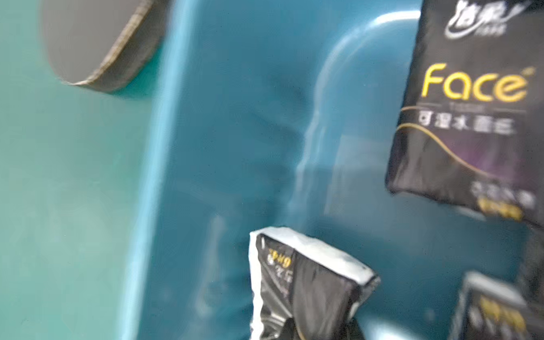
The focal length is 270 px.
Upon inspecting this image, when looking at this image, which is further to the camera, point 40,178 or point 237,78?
point 40,178

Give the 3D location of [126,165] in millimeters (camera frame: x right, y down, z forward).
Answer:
(-102, -2, 211)

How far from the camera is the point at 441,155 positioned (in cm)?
8.0

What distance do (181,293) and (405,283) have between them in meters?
0.085

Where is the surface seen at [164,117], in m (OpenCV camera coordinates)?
(-0.029, -0.014, 0.082)

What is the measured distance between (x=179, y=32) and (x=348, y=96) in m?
0.073

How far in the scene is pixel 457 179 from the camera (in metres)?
0.077

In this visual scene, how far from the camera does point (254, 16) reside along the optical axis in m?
0.090

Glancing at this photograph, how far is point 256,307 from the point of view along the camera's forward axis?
0.317 ft

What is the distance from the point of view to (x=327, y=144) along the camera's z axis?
12.6 cm

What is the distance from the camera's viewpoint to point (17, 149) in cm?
30.8

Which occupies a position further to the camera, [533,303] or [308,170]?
[308,170]

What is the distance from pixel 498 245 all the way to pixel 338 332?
0.066m

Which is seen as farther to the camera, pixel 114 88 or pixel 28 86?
pixel 28 86

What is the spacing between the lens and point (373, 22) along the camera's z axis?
0.115 metres

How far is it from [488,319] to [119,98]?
24.6 cm

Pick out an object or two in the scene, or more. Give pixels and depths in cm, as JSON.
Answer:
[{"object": "box wall", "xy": [212, 112], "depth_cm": 9.1}]

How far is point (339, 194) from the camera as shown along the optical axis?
12.1 cm
